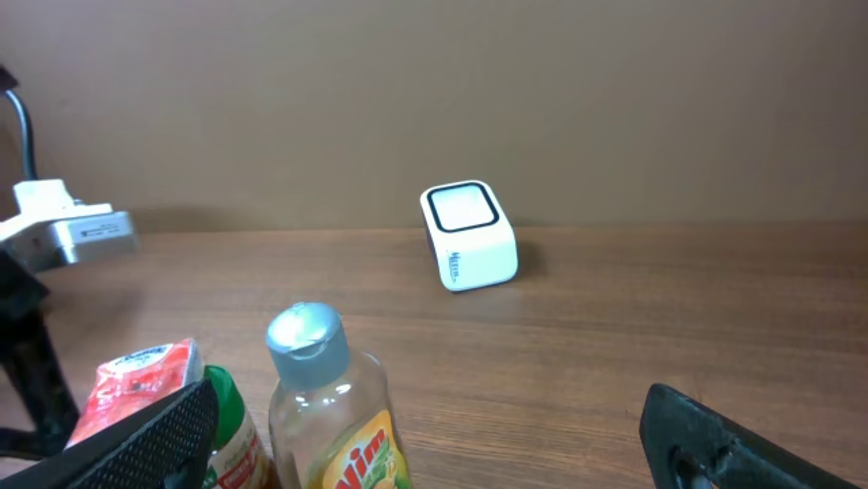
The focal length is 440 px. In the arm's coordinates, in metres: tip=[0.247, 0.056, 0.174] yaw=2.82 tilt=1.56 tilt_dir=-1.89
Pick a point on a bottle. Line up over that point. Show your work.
Bottle: pixel (335, 442)
Where the gripper would land: below the image
Offset right in the image: about -0.051 m
Offset up in the image: about 0.061 m
Image right, in the arm's axes = (cos(yaw), sin(yaw)) = (cos(2.82), sin(2.82)) = (-0.949, 0.316)
Image up, in the arm's axes = (-sin(yaw), cos(yaw)) = (-0.316, -0.949)
Move = offset right * image right + offset up * image up = -0.051 * (-0.949, 0.316) + 0.061 * (-0.316, -0.949) = (0.029, -0.074) m
Target = tip + move = (0.247, 0.056) + (0.029, -0.074) = (0.276, -0.018) m
Length of the move = sqrt(0.029^2 + (-0.074)^2) = 0.079 m
Already lined up (within 0.02 m)? 0.079 >= 0.02, so no
